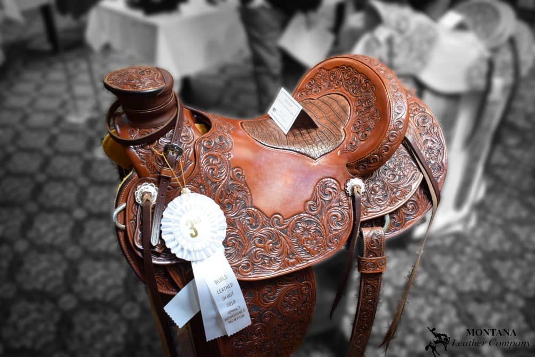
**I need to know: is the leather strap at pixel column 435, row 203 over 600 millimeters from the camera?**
Yep.

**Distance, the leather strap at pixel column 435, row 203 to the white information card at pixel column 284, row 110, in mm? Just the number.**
348

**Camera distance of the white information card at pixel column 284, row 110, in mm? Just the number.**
1088

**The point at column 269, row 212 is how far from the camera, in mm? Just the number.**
991

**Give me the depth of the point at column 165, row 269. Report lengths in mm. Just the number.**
955

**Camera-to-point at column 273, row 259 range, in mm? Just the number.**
970

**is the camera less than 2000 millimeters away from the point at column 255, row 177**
Yep.

